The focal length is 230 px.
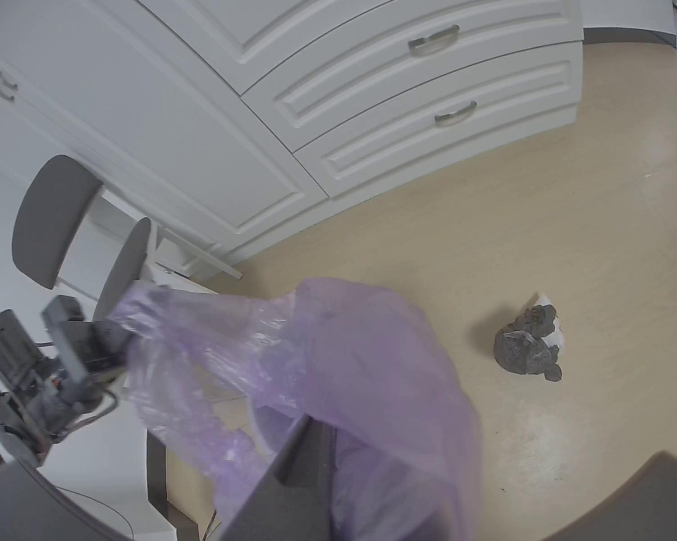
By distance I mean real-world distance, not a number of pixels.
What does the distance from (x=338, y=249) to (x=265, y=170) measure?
0.991ft

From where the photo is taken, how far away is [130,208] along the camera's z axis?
535 mm

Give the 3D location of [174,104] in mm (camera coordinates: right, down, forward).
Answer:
(-359, -368, 381)

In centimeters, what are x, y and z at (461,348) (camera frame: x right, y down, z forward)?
(24.0, 15.1, 41.1)

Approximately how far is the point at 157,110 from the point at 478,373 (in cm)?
86.9

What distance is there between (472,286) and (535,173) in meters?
0.353

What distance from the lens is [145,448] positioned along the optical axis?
66.0 centimetres

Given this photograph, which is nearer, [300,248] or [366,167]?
[366,167]

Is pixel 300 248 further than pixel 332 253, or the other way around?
pixel 300 248

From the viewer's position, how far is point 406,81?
15.77 inches

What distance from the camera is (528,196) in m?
0.452

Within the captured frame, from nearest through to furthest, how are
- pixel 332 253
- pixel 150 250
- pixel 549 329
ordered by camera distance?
pixel 549 329
pixel 150 250
pixel 332 253

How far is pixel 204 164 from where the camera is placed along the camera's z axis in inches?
20.93

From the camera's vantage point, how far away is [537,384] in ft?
1.015

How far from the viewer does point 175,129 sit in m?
0.432

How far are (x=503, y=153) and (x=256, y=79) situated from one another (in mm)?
639

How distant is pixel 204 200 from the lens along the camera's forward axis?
0.635 metres

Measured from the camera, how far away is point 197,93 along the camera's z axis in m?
0.374

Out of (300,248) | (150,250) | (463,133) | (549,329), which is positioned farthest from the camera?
(300,248)

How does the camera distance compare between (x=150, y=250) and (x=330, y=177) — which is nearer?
(x=150, y=250)

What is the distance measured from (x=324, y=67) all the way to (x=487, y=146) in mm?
477

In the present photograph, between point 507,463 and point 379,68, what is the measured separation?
0.772 m

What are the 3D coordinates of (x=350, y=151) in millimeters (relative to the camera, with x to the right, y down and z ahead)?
(31, -298, 550)
